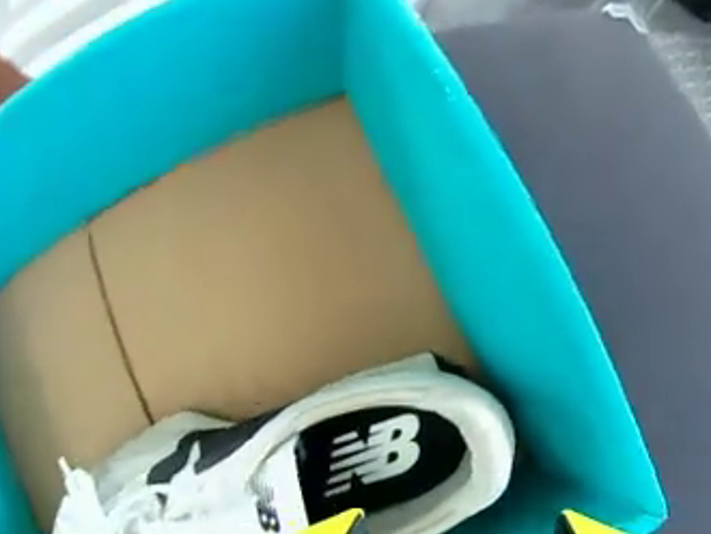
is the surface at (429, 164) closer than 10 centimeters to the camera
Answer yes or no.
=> no
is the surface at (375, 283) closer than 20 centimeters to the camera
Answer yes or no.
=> no
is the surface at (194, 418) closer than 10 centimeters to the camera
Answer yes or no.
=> no
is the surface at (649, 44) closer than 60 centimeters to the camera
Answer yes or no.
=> yes
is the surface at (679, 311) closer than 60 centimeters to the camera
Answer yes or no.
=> yes
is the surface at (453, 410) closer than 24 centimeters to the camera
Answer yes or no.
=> yes
